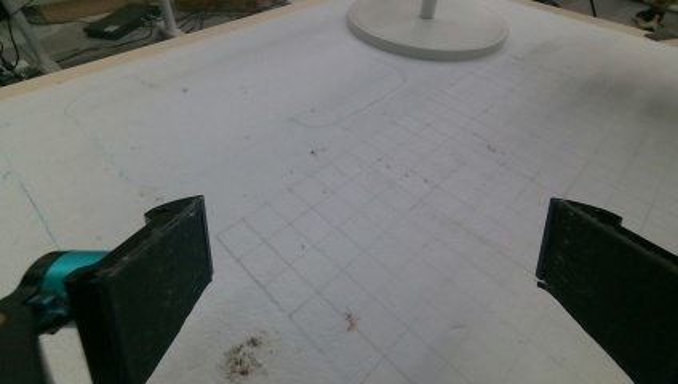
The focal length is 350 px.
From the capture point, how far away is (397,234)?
0.723ft

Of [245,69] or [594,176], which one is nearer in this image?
[594,176]

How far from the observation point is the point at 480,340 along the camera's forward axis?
176 millimetres

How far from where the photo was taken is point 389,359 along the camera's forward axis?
0.168 m

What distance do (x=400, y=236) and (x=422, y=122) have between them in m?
0.130

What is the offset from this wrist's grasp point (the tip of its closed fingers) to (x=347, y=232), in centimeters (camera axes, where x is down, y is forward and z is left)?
(1.9, 10.7, 0.4)

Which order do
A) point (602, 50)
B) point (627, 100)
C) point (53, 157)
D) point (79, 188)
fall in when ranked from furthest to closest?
point (602, 50)
point (627, 100)
point (53, 157)
point (79, 188)

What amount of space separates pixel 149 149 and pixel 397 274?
0.210 m

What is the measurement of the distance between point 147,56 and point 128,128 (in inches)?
5.37

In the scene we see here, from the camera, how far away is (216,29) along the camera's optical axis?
17.03 inches

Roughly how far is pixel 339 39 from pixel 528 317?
1.190 ft

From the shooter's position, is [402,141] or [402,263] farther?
[402,141]

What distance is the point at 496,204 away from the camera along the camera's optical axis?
242 mm

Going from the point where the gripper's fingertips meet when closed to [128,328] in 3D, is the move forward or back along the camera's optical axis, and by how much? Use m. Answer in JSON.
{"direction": "back", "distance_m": 0.055}

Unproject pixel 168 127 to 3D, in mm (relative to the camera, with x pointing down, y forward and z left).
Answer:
(-54, 290, 143)

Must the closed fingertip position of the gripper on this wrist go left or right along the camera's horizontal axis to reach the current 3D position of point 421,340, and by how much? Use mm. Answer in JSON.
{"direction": "right", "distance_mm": 32}

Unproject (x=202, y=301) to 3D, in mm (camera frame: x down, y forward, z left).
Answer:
(59, 184, 73)

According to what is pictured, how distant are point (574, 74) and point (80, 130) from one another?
493 mm

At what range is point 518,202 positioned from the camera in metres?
0.244

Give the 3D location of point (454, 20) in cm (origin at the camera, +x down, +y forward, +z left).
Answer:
(-22.3, 44.9, -15.1)

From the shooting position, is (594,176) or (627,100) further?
(627,100)

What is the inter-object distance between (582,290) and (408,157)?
0.652ft

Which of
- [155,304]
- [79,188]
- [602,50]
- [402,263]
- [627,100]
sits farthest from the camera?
[602,50]

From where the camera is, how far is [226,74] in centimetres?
35.5

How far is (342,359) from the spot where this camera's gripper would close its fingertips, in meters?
0.091

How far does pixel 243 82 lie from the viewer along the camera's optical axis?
34.4cm

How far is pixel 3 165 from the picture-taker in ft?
0.824
